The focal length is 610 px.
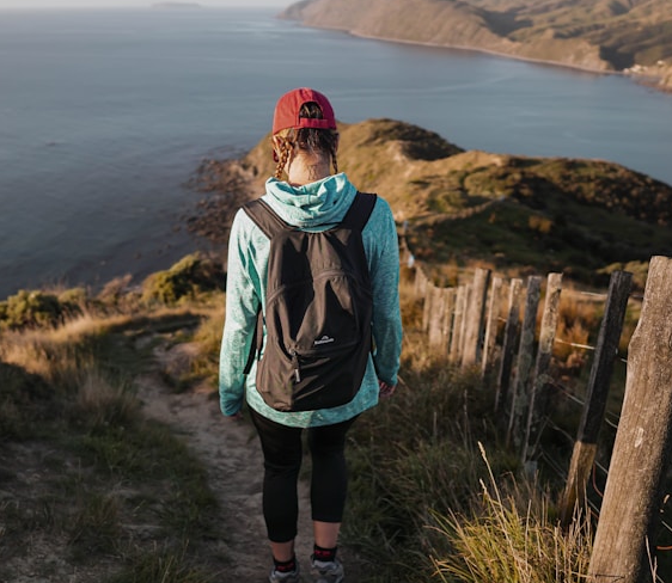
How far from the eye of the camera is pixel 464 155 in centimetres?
4662

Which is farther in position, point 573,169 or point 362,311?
point 573,169

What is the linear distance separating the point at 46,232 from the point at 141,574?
46289mm

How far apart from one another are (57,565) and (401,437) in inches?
97.2

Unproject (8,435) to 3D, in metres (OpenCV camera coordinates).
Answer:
(-2.43, 1.07, 4.44)

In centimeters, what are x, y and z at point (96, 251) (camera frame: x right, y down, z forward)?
(-1637, -273, 4116)

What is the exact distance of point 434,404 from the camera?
4.82 metres

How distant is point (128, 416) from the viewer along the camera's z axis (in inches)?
213

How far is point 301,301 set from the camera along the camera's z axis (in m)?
2.41

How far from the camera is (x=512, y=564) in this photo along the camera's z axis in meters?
2.65

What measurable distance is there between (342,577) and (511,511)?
97cm

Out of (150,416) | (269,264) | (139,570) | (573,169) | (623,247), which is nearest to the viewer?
(269,264)

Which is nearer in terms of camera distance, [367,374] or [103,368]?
[367,374]

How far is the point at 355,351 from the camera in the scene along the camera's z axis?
8.12 feet

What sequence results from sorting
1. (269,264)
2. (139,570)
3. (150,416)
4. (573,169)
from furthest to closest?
(573,169) > (150,416) > (139,570) > (269,264)

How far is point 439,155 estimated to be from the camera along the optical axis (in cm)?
5461

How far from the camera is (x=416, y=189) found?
3575 centimetres

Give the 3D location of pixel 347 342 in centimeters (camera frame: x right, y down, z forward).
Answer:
(4, 20, 241)

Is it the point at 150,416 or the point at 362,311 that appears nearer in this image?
the point at 362,311

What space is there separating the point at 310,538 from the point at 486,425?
1.56m

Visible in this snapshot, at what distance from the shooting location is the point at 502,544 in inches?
109

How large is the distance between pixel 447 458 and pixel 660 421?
184 cm

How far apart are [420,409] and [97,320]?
9014mm
